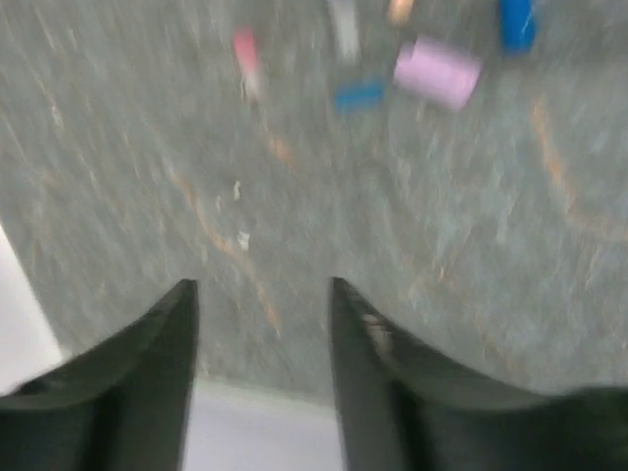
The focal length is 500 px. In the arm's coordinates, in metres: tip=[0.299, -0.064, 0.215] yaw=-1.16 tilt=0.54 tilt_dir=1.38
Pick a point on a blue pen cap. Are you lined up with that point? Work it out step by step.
Blue pen cap: at (516, 1)
Where the gripper would land: (413, 88)
Error right in the image: about 0.046 m
Error up in the image: about 0.054 m
Image right, in the arm's axes = (cos(yaw), sin(yaw)) = (cos(-1.16), sin(-1.16)) = (0.399, -0.917)
Image up, in the arm's axes = (-sin(yaw), cos(yaw)) = (0.917, 0.399)
Move = error right * image right + error up * image up = 0.046 * (0.399, -0.917) + 0.054 * (0.917, 0.399) = (0.068, -0.021) m
Target = tip + move = (0.299, -0.064) + (0.068, -0.021) = (0.367, -0.085) m
Length of the move = sqrt(0.068^2 + (-0.021)^2) = 0.071 m
Lined up (within 0.02 m)? 0.071 >= 0.02, so no
